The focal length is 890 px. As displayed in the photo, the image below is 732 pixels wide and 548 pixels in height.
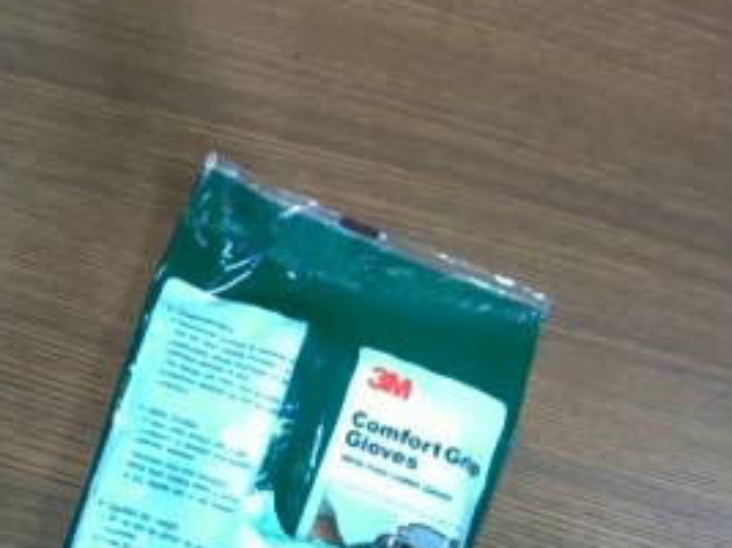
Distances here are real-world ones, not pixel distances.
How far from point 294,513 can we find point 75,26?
188mm

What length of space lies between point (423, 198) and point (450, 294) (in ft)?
0.124

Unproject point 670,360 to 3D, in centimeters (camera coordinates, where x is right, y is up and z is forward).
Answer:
(11.3, -3.3, 36.5)

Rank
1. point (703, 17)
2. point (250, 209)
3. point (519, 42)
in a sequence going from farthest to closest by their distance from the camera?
1. point (703, 17)
2. point (519, 42)
3. point (250, 209)

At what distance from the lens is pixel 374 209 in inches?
13.22

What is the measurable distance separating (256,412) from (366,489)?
4.6cm

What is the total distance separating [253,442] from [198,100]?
0.409 ft

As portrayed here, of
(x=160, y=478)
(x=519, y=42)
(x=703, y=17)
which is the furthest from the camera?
(x=703, y=17)

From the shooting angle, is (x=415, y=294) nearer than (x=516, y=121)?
Yes

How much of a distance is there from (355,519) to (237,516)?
4.1 cm

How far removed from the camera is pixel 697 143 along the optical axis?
0.384m

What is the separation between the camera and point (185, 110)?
0.318m

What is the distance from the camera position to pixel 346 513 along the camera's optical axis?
0.300 metres

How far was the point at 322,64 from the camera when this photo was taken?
338 millimetres

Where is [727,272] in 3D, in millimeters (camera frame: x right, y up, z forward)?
(137, 0, 379)

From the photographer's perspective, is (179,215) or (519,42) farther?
(519,42)

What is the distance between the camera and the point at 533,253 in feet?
1.159

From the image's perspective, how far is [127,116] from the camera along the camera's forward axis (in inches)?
12.24

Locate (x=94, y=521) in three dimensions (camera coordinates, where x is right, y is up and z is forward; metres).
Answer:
(-0.086, -0.080, 0.272)

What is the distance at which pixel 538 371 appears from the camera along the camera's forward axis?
1.137ft

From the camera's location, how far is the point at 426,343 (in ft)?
1.051

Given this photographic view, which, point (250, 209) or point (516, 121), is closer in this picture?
point (250, 209)

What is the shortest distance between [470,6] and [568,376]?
0.146 meters
